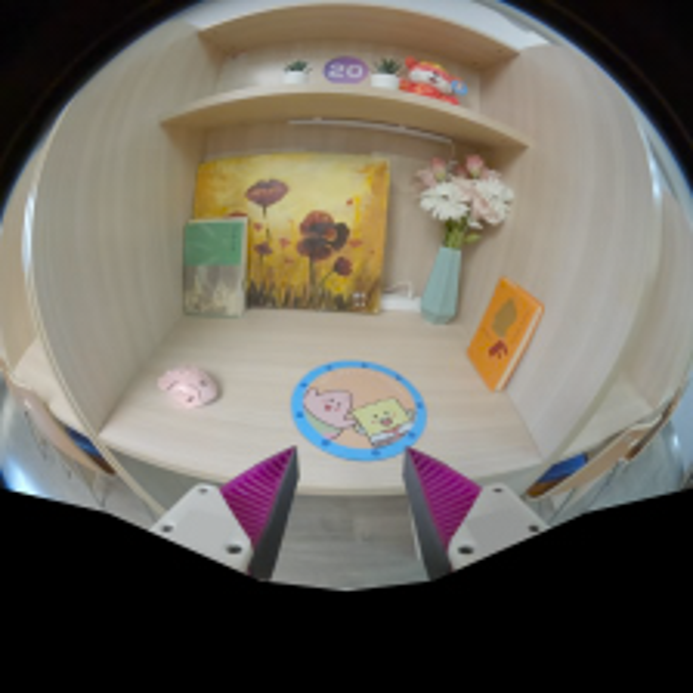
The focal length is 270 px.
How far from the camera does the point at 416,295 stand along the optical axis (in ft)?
2.484

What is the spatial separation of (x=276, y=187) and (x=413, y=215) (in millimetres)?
355

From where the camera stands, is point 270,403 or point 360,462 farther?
point 270,403

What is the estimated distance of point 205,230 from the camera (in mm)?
543

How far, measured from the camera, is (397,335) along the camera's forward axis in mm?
617

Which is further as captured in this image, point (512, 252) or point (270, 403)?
point (512, 252)

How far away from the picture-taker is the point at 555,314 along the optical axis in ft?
1.121

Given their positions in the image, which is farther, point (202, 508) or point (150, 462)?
point (150, 462)

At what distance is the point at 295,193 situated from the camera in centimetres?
55.9

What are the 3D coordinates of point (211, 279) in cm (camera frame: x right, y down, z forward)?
(-32.9, -16.0, 58.9)

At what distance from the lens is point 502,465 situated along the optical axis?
330mm

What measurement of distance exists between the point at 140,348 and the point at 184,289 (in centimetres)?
21.8

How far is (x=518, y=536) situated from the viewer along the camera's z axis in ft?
0.189

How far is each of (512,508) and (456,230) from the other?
23.55 inches

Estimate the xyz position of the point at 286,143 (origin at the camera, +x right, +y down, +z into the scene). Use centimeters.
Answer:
(-15.4, -50.9, 52.8)

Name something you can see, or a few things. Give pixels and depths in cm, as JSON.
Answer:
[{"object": "light wooden desk", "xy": [264, 434], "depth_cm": 36.0}, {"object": "flower painting", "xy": [295, 224], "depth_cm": 58.9}, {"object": "green book", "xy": [215, 267], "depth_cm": 57.8}, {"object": "orange book", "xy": [502, 329], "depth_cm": 45.1}, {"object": "small pink-and-white mouse", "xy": [193, 391], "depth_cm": 37.3}]

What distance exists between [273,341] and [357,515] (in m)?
0.817

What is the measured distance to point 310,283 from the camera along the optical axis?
64.5 cm
